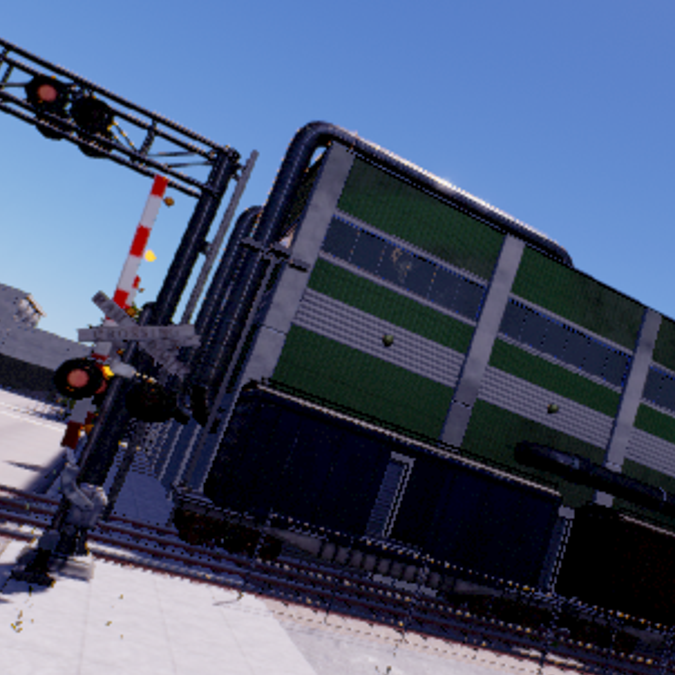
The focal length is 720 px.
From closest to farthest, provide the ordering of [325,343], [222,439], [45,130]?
[45,130] < [222,439] < [325,343]

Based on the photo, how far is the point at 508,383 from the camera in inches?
1154

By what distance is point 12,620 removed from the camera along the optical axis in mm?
11002

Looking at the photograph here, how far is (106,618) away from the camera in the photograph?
1234 cm

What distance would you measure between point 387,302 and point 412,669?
15.4 m

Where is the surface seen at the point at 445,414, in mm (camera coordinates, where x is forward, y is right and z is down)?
(28442, 4534, 3135)

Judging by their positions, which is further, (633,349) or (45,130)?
(633,349)

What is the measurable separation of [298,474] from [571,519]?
46.9ft

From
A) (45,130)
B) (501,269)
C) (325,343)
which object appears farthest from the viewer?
(501,269)

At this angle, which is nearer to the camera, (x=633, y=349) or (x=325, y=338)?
(x=325, y=338)

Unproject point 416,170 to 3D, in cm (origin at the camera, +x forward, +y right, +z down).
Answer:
(2977, 351, -686)

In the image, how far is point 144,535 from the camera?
67.9 feet

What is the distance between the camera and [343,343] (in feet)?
90.4

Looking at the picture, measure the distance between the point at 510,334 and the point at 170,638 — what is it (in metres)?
20.8

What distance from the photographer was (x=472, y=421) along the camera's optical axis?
1131 inches

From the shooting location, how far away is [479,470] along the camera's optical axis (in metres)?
22.9

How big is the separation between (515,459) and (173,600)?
702 inches

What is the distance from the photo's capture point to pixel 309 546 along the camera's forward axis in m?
21.6

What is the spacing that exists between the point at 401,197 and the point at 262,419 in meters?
11.8

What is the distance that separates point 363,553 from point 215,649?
1028 centimetres

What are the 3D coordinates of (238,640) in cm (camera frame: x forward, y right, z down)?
(1312, -165, 542)

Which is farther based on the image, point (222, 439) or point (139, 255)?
point (222, 439)

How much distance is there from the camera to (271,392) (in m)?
21.4
